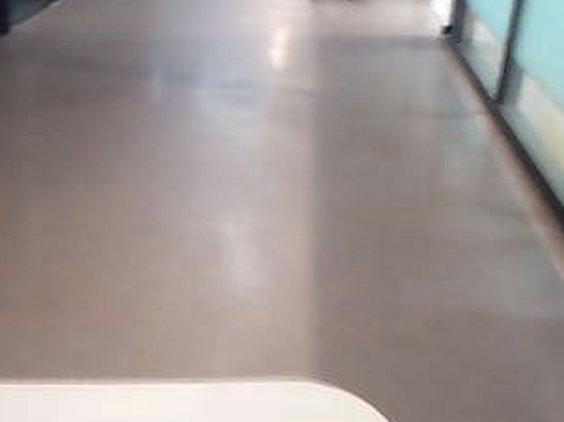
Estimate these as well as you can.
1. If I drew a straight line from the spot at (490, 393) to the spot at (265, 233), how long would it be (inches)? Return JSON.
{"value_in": 30.2}
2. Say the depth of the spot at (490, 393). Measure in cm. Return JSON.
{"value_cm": 170.7}
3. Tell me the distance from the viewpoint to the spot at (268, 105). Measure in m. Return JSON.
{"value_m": 3.230}
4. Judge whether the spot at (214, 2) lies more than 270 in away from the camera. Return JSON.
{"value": false}
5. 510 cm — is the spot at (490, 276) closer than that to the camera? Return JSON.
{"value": true}
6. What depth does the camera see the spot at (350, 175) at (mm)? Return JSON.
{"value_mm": 2661}
